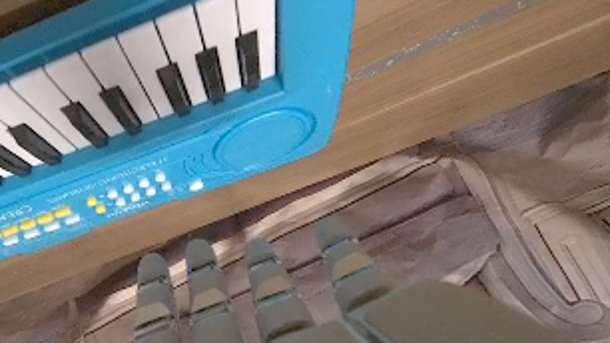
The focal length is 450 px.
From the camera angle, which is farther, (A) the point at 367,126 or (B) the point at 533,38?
(A) the point at 367,126

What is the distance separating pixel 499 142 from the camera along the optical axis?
64.1cm

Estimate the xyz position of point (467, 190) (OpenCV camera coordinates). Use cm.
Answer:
(18.6, 2.7, 62.1)

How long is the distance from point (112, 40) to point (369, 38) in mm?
191

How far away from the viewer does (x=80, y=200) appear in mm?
252

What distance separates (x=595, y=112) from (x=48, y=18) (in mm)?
604

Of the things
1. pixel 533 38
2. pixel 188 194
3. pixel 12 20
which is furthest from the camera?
pixel 533 38

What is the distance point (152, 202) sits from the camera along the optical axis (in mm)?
292

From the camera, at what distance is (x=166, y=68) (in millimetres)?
196

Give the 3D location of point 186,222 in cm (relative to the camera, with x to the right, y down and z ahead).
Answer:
(-16.0, 6.2, 58.6)

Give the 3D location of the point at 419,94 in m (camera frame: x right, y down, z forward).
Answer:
(0.094, -0.059, 0.461)

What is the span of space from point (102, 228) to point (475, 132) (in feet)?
1.54

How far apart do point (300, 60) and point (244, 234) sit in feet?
1.43

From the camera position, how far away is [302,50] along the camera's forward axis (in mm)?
220

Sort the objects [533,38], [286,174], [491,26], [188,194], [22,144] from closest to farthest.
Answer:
[22,144], [188,194], [491,26], [533,38], [286,174]

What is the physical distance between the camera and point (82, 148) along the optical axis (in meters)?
0.22

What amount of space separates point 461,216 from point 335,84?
417 mm

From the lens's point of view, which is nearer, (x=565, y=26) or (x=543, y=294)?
(x=565, y=26)

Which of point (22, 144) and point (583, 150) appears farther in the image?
point (583, 150)

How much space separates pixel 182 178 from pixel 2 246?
0.13m

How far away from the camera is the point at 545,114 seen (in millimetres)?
636

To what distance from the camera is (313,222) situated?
64.2 cm

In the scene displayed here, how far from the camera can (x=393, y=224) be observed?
0.64m
